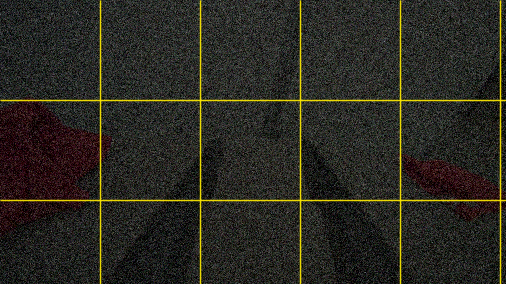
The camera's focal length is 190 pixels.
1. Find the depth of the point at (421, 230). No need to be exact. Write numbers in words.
twenty-seven centimetres
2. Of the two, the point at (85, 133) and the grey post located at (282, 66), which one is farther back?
the grey post located at (282, 66)
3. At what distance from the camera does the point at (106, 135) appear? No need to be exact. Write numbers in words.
thirty centimetres
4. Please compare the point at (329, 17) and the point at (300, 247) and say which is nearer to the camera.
the point at (300, 247)
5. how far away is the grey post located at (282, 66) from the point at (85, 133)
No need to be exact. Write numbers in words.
fifty-six centimetres
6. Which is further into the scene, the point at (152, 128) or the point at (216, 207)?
the point at (152, 128)
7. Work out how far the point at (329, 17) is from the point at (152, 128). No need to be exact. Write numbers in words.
seventy centimetres
